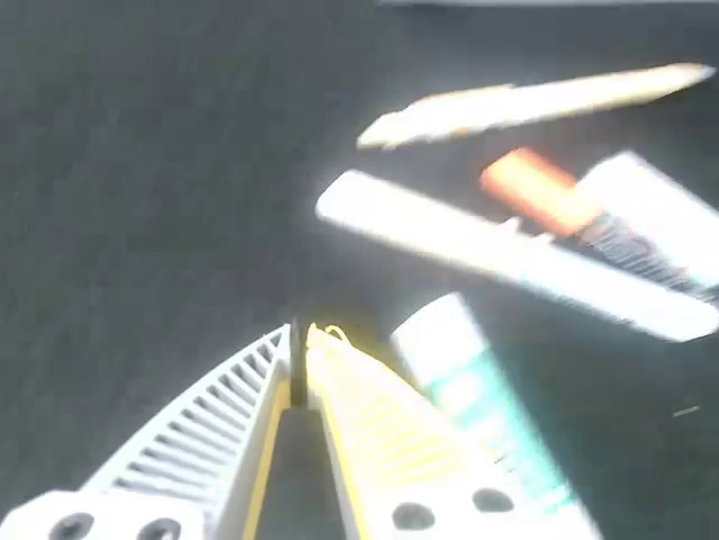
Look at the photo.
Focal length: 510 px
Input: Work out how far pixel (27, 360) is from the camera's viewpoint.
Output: 19.5 centimeters.
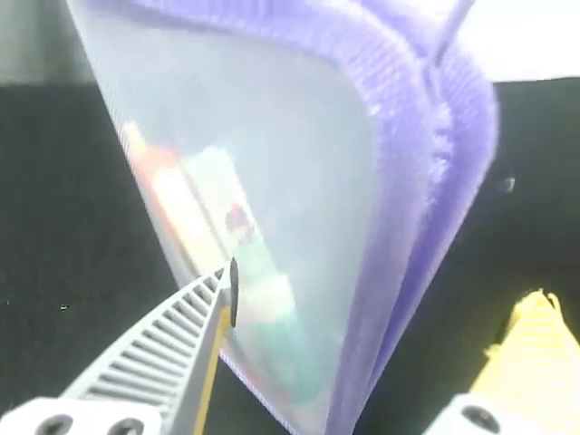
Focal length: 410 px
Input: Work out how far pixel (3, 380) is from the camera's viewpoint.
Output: 24.5 centimeters.
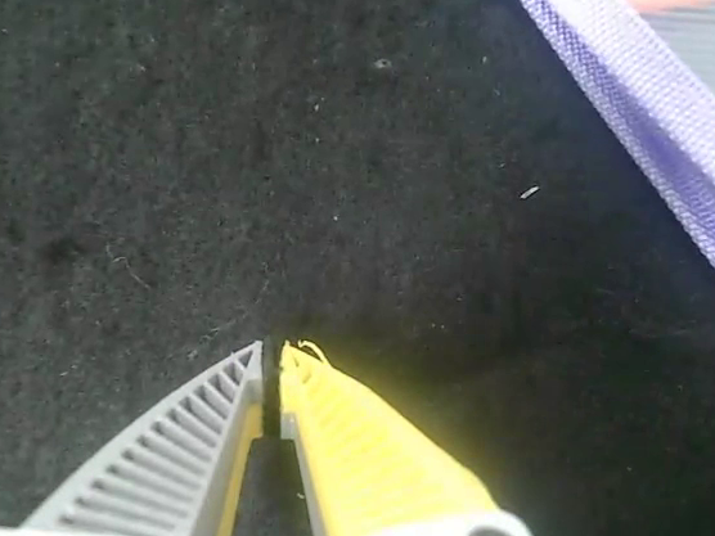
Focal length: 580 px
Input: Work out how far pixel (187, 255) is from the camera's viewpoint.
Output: 8.7 centimeters.
